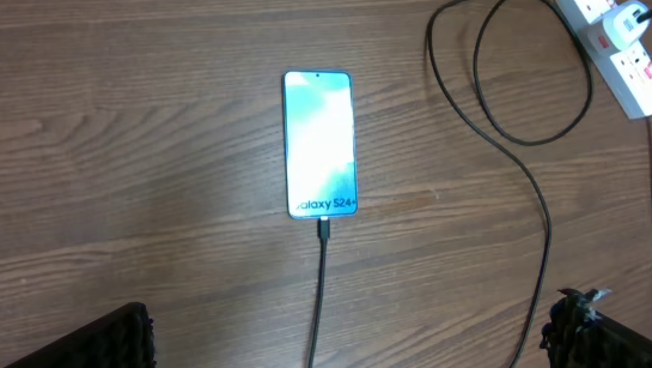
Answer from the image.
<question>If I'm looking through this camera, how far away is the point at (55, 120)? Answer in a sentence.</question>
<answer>Along the camera's viewing axis, the point at (55, 120) is 375 millimeters out.</answer>
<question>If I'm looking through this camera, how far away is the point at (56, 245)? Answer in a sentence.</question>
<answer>Along the camera's viewing axis, the point at (56, 245) is 369 millimeters out.</answer>
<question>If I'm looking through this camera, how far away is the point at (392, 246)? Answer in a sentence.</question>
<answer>Along the camera's viewing axis, the point at (392, 246) is 442 millimeters out.</answer>
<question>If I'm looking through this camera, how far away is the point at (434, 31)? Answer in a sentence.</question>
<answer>Along the camera's viewing axis, the point at (434, 31) is 469 millimeters out.</answer>
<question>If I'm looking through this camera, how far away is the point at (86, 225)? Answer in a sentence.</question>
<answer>Along the camera's viewing axis, the point at (86, 225) is 375 millimeters out.</answer>
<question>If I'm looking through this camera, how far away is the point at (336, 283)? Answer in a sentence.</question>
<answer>Along the camera's viewing axis, the point at (336, 283) is 426 millimeters out.</answer>
